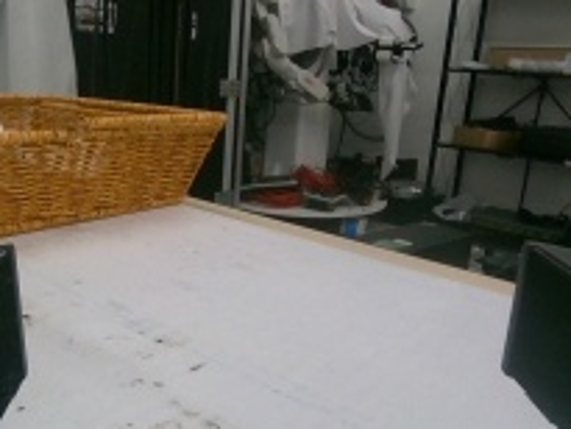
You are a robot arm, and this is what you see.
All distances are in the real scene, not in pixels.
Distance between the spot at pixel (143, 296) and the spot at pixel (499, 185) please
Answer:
My estimate is 304.8 centimeters.
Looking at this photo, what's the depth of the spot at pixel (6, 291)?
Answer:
Around 9.1 centimeters.
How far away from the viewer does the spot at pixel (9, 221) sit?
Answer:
The camera is 42.4 centimeters from the spot at pixel (9, 221).
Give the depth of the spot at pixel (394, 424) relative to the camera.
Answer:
Around 23.8 centimeters.
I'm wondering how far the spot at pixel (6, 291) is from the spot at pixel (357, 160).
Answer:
Somewhere around 327.1 centimeters.
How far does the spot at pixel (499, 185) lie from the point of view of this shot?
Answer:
Approximately 316.5 centimeters.
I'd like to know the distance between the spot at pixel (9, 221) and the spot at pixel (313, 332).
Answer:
Around 24.9 centimeters.
